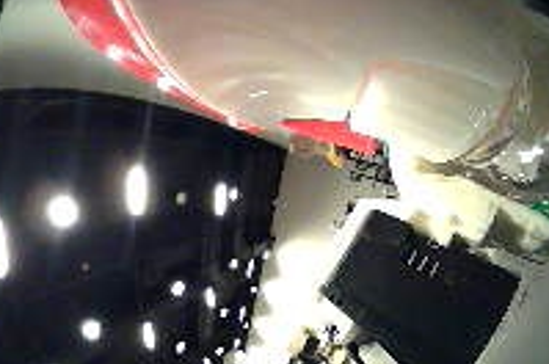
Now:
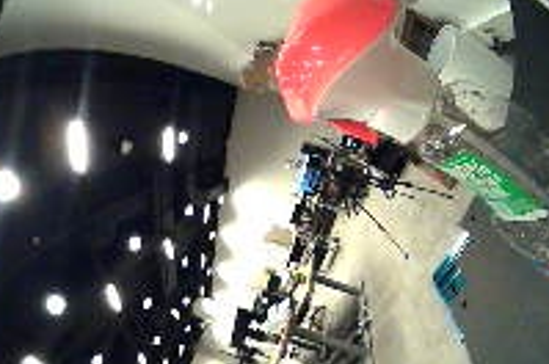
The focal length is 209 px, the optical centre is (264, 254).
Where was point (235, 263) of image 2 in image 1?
[274, 320]
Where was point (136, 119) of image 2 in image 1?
[192, 175]
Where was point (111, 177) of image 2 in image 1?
[164, 223]
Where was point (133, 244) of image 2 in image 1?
[176, 288]
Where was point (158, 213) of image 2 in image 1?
[204, 262]
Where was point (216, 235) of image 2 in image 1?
[257, 291]
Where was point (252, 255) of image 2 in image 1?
[291, 315]
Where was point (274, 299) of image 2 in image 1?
[308, 362]
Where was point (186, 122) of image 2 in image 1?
[237, 182]
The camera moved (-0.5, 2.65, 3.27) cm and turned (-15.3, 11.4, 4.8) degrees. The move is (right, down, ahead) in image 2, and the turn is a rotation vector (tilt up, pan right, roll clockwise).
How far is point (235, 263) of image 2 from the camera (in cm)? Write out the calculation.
Match in image 1: (274, 320)
Lens distortion: small
With the camera's turn undone = (274, 320) rotated by (15.3, -11.4, -4.8) degrees = (235, 263)
Parallax in x = 235 - 235 = 0 px, too small to triangulate
Depth by eye ≈ 712.2 cm
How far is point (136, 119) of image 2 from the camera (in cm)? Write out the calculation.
Match in image 1: (192, 175)
Lens distortion: too large to triangulate
Depth by eye ≈ 291.2 cm
